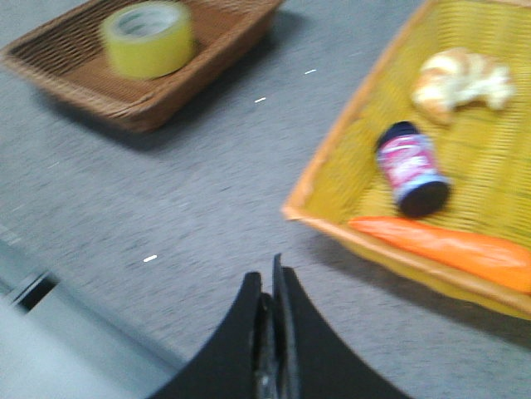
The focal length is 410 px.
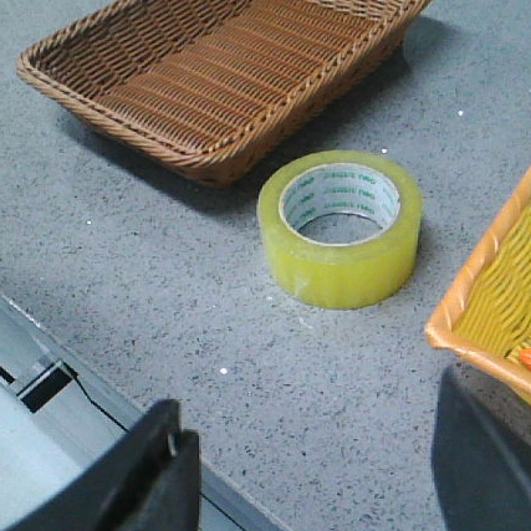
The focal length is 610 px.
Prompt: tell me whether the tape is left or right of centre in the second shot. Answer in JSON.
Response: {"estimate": "right"}

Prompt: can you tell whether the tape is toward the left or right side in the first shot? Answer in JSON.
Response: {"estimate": "left"}

